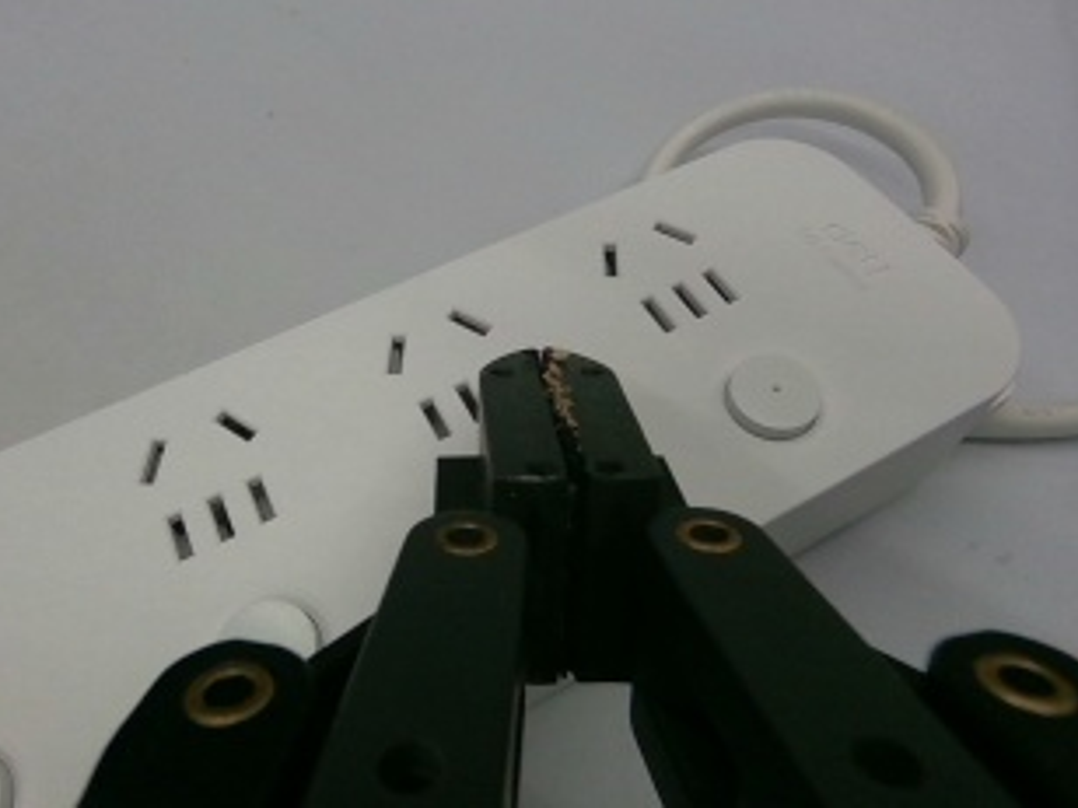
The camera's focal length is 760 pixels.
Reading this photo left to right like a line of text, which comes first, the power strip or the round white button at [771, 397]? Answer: the power strip
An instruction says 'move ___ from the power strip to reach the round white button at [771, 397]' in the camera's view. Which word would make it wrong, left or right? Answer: left
